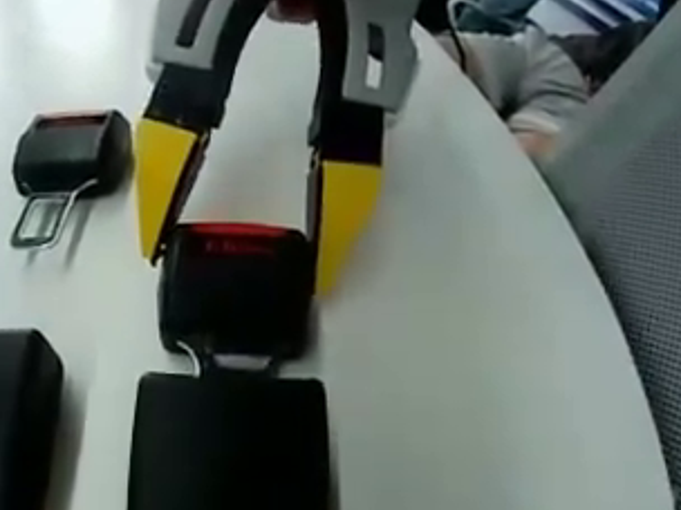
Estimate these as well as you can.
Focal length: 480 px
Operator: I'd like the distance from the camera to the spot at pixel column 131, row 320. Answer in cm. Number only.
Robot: 15.3
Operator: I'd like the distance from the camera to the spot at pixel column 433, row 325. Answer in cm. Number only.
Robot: 18.6
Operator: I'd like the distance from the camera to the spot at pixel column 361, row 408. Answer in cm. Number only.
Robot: 15.3
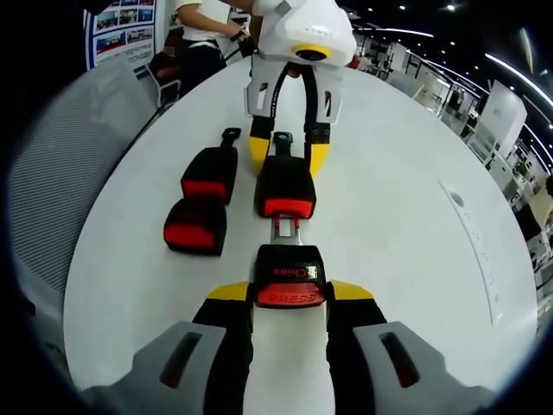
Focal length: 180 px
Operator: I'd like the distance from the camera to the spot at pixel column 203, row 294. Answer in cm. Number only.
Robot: 12.2
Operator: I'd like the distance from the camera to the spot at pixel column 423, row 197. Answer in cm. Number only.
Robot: 22.5
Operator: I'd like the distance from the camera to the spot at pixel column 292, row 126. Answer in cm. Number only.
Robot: 30.0
